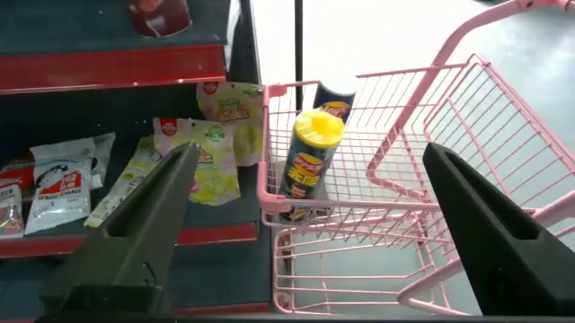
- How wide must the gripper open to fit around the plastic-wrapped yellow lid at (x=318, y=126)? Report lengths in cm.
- ~6.5 centimeters.
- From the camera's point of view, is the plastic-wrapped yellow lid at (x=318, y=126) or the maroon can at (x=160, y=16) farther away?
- The plastic-wrapped yellow lid.
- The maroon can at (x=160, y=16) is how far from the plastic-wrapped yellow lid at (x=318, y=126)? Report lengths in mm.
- ~227 millimeters.
